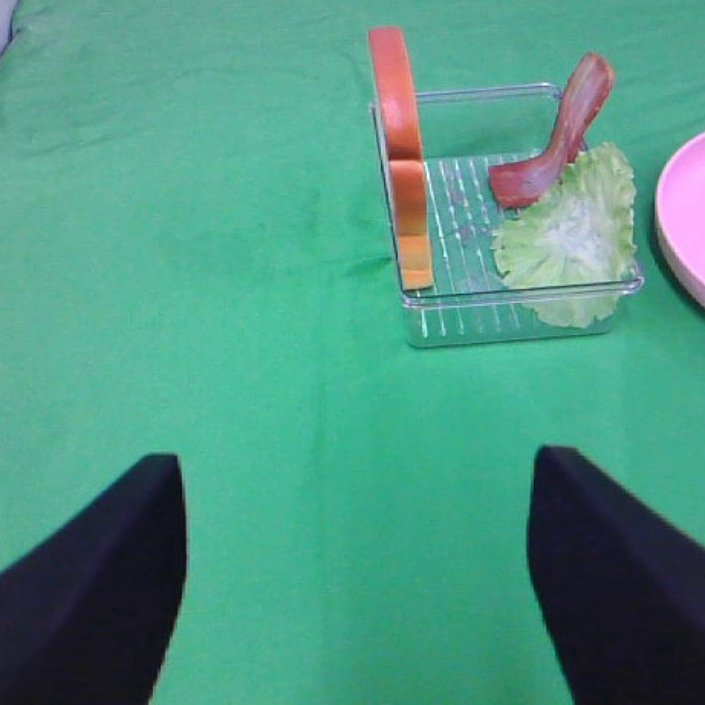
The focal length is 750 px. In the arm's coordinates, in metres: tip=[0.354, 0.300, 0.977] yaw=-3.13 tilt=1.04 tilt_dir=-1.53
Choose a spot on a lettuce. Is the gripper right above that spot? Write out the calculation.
Lettuce: at (572, 237)
Where the gripper would land: below the picture
Error right in the picture ~ 0.134 m
Error up in the picture ~ 0.278 m
Picture right, in the arm's axes = (cos(yaw), sin(yaw)) = (cos(-3.13), sin(-3.13)) = (-1.000, -0.012)
Picture up, in the arm's axes = (-sin(yaw), cos(yaw)) = (0.012, -1.000)
Move = error right * picture right + error up * picture up = 0.134 * (-1.000, -0.012) + 0.278 * (0.012, -1.000) = (-0.131, -0.280) m
Goal = tip + move = (0.354, 0.300) + (-0.131, -0.280) = (0.223, 0.020) m
Length of the move = sqrt((-0.131)**2 + (-0.280)**2) = 0.309 m
Lined up (within 0.02 m)? 0.309 >= 0.02, so no
